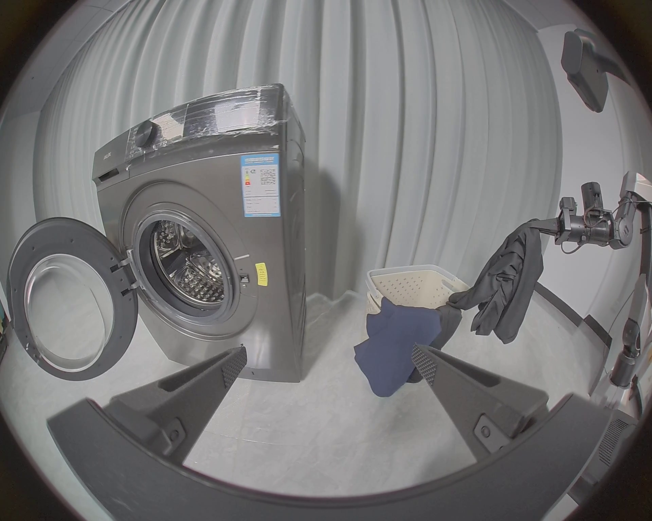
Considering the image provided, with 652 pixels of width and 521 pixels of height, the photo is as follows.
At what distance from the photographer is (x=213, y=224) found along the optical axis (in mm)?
318

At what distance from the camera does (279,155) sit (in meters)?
0.264

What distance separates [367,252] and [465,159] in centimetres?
76.7

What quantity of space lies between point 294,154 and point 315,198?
482 millimetres

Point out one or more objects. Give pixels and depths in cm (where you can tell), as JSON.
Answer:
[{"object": "black garment", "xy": [505, 285]}, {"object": "drum", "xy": [187, 261], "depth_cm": 65.0}, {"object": "grey washing machine", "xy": [218, 231], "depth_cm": 32.5}]

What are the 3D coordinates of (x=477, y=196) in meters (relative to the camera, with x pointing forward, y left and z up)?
(0.788, -0.874, 0.369)

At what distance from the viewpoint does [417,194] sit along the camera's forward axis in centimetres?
79.8

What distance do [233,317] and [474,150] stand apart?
129.9 centimetres

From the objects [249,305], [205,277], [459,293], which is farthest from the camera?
[205,277]

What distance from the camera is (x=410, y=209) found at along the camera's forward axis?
84.9cm

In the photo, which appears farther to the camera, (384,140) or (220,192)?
(384,140)

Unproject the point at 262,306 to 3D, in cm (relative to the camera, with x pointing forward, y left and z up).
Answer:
(39.6, 15.1, -11.1)

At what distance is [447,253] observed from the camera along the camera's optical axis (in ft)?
3.242

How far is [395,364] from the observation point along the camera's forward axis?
46.0cm

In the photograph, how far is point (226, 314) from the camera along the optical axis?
0.413m

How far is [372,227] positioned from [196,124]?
830 millimetres

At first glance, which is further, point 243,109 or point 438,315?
point 438,315

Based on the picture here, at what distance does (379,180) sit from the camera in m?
0.790
